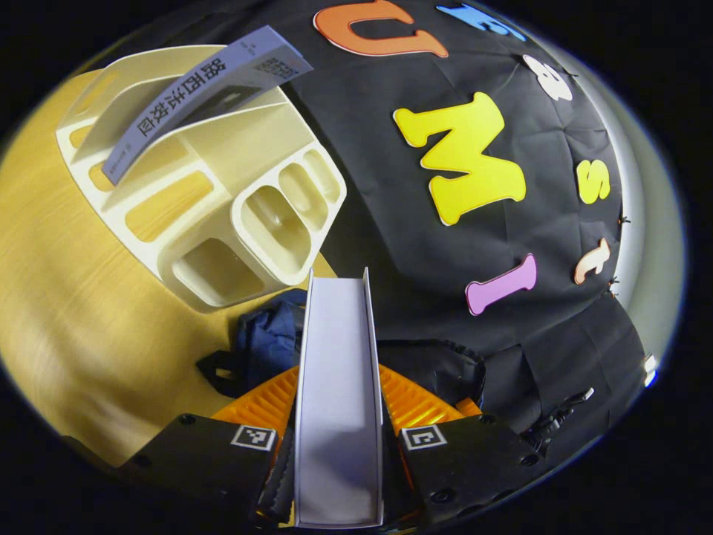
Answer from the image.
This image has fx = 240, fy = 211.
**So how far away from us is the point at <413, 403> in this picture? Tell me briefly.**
It's 94 mm away.

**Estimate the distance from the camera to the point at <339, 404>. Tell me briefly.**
Estimated at 96 mm.

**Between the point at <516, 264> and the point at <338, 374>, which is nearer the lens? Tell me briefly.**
It looks like the point at <338, 374> is nearer.

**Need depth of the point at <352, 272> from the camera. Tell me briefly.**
Roughly 684 mm from the viewpoint.

